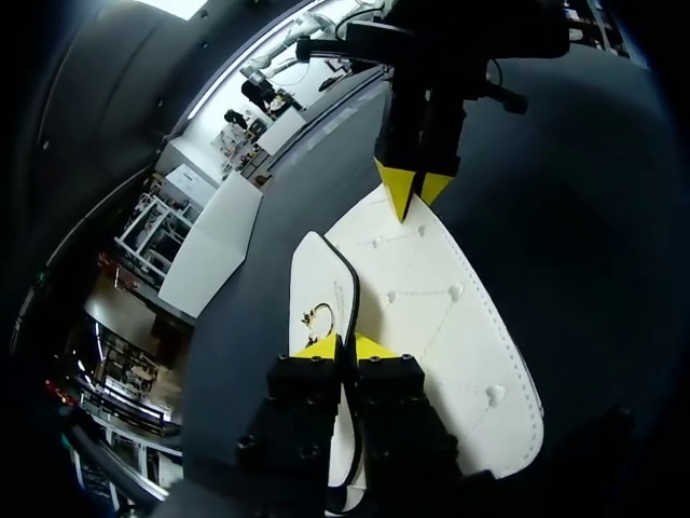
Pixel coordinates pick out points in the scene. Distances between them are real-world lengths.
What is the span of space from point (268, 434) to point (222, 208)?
0.60 m

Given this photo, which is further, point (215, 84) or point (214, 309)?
point (215, 84)

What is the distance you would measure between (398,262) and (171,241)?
4.04 m

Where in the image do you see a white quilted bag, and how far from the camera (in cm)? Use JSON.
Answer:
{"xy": [453, 313], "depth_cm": 9.9}

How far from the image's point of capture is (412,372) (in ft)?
0.25

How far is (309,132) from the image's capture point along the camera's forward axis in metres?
1.05

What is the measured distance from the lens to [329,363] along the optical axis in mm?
87

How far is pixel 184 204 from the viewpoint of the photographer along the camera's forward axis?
3668mm

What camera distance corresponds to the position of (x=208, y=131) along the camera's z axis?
409.7cm

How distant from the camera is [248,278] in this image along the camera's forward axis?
0.43 m

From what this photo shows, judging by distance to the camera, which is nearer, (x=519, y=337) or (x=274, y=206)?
(x=519, y=337)

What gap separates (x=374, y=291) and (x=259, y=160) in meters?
5.77

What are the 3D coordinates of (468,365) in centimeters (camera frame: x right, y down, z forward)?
(5.6, 4.8, 8.3)

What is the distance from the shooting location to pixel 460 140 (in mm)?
232

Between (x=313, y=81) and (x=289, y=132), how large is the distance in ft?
13.18

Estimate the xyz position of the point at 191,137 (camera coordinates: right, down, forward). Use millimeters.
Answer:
(-3704, -2889, 4036)

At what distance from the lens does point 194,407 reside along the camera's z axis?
1.057 feet

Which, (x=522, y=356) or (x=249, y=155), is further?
(x=249, y=155)
